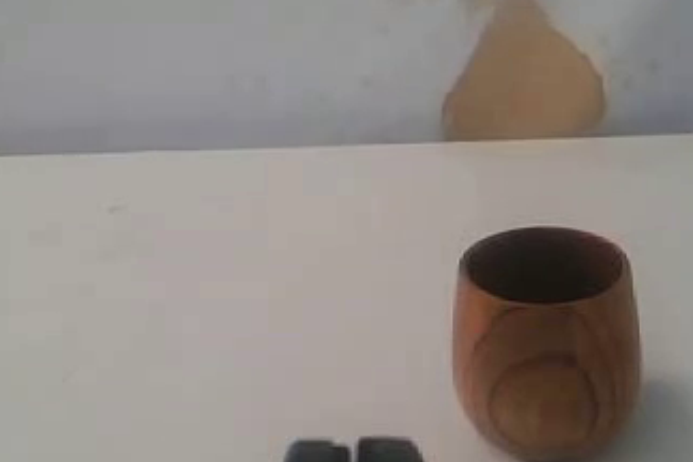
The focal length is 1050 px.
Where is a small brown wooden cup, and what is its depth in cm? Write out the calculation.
Pixel: (548, 340)
Opposite edges: (453, 345), (638, 345)
Apparent span = 638 - 453 = 185 px
True span ~ 7.0 cm
Distance = focal length * true span / apparent span = 1050 * 7.0 / 185 = 39.7 cm
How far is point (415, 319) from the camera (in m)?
0.54
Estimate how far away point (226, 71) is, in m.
0.79
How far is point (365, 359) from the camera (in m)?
0.51
